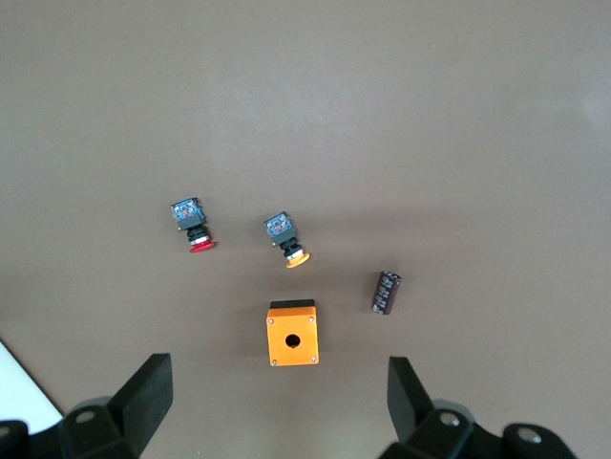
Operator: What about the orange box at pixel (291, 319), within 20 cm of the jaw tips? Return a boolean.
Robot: false
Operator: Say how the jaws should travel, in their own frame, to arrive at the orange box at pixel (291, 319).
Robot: left 0.9 cm, down 11.1 cm and forward 36.0 cm
